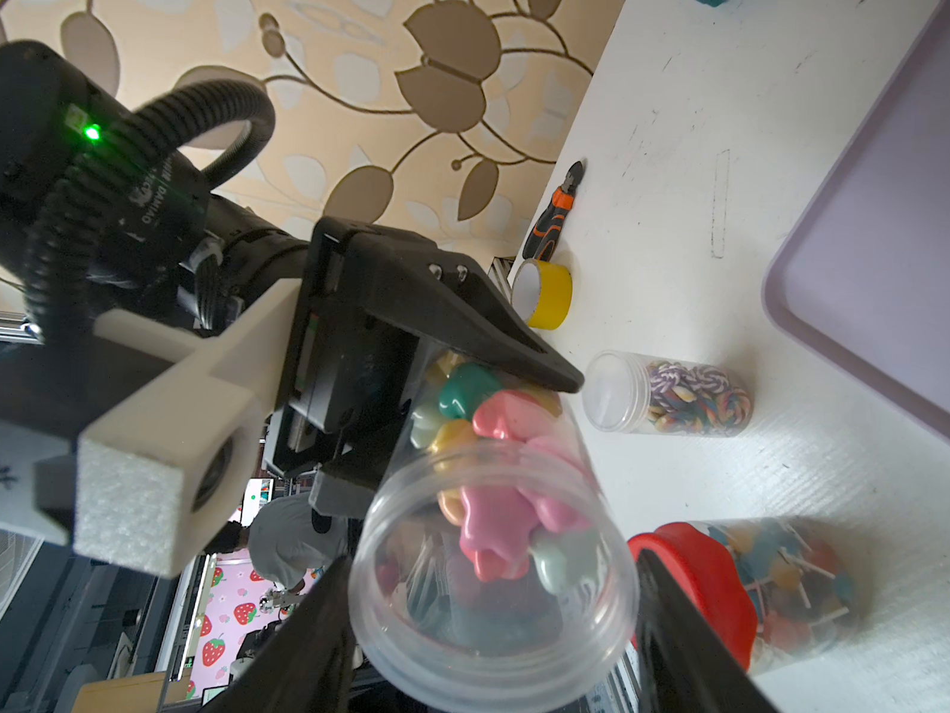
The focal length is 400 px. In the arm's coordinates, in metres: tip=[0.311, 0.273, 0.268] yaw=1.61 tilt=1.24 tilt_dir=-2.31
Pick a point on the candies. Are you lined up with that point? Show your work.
Candies: pixel (503, 528)
Where the gripper would land if it went straight down: (501, 578)
Error right in the image: about 0.004 m
Error up in the image: about 0.011 m
Image right, in the arm's axes = (cos(yaw), sin(yaw)) = (cos(1.61), sin(1.61)) = (-0.039, 0.999)
Image up, in the arm's axes = (-sin(yaw), cos(yaw)) = (-0.999, -0.039)
Move = error right * image right + error up * image up = 0.004 * (-0.039, 0.999) + 0.011 * (-0.999, -0.039) = (-0.011, 0.004) m
Target = tip + move = (0.311, 0.273) + (-0.011, 0.004) = (0.300, 0.277) m
Length of the move = sqrt((-0.011)^2 + 0.004^2) = 0.012 m
Lined up (within 0.02 m)? 0.012 < 0.02, so yes
